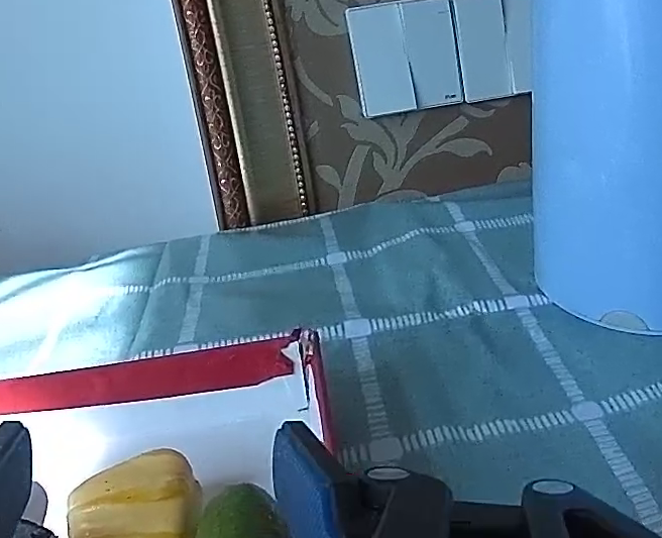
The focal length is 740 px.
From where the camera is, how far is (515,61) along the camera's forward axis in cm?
60.4

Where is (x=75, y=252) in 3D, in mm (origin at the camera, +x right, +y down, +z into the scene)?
(-243, -15, 693)

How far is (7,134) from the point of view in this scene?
64.6cm

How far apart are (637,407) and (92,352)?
288mm

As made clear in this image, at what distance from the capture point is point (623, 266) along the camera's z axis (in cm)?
35.2

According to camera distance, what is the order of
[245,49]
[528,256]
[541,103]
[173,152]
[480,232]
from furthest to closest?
[173,152]
[245,49]
[480,232]
[528,256]
[541,103]

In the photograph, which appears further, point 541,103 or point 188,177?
point 188,177

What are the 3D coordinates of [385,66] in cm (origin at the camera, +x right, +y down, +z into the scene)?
(4.8, -16.1, 59.4)

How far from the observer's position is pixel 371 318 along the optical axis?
15.96 inches

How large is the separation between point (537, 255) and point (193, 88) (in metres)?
0.303

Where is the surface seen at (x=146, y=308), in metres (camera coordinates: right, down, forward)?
(-0.112, 0.024, 0.454)

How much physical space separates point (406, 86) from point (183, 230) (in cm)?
24.8

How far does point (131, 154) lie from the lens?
66.5cm

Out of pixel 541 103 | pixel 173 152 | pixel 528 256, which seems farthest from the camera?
pixel 173 152

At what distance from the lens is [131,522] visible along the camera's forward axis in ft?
0.782

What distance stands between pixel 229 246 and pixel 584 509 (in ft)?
1.541

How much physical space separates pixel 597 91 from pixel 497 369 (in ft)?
0.451

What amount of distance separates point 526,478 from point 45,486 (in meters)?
0.192

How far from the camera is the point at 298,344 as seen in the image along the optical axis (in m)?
0.322

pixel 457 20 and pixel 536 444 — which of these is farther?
pixel 457 20

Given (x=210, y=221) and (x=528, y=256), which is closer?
(x=528, y=256)

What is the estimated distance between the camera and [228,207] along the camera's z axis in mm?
609

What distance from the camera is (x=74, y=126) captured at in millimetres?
650
